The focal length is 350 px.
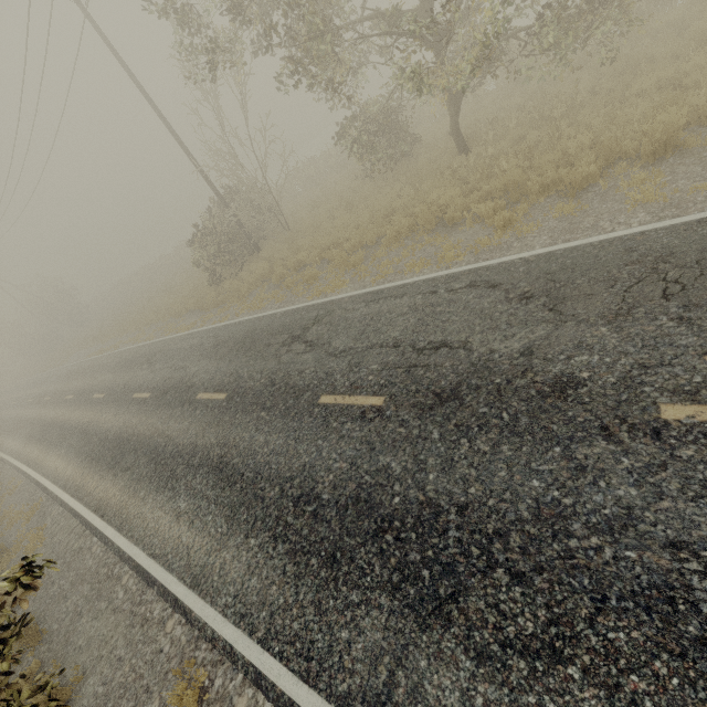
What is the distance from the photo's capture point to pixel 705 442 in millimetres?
3234

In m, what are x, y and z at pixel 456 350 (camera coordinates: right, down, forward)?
(1.69, -0.05, 5.79)

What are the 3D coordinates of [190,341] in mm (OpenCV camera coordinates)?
(-6648, -473, 14422)

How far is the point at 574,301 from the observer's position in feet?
17.2

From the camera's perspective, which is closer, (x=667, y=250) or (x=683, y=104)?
(x=667, y=250)

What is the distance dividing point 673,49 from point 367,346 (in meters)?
11.7

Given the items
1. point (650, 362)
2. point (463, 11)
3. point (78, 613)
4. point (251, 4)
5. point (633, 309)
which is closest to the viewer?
point (650, 362)

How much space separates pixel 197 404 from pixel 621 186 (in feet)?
35.9

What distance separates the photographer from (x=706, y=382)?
11.7ft

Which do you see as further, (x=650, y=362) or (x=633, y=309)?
(x=633, y=309)

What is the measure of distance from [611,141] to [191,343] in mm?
14277

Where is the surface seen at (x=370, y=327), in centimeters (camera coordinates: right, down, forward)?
(38, -57, 776)

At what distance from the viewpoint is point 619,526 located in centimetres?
316

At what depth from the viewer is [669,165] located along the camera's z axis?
6621 millimetres

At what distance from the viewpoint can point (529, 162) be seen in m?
9.52

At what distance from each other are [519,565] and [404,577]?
47.6 inches

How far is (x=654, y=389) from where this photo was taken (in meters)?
3.78

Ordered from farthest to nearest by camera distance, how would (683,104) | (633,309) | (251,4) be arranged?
(251,4) > (683,104) > (633,309)

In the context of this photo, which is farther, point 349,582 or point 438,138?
point 438,138

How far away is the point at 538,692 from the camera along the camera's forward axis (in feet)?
9.07

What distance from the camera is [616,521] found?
319cm

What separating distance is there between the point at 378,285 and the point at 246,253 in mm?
13362
